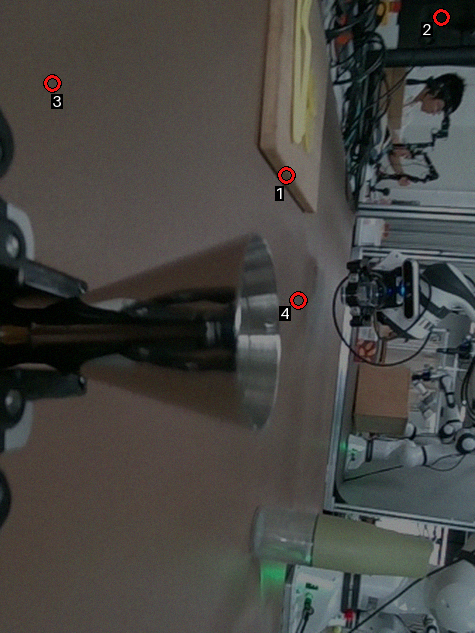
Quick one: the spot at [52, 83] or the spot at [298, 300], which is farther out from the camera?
The spot at [298, 300].

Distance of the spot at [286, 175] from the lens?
66.9 cm.

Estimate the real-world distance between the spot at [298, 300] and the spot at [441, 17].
87.5 cm.

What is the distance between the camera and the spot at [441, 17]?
131.9 cm.

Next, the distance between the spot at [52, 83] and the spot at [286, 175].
45.6 cm.

